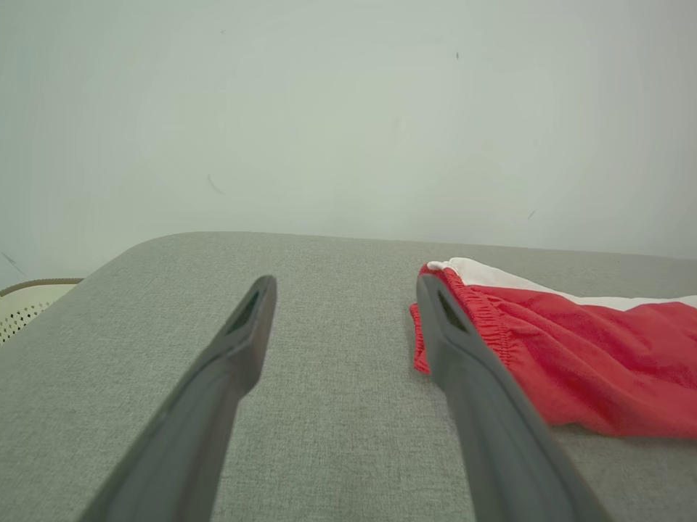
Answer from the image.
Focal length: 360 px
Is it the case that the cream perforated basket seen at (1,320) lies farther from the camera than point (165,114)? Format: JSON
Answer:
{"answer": true}
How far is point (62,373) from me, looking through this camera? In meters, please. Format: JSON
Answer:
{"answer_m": 0.239}
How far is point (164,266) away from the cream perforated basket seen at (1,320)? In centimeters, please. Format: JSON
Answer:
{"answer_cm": 53.3}
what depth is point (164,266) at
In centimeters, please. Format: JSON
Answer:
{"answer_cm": 37.4}
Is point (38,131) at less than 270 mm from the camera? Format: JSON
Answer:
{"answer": false}
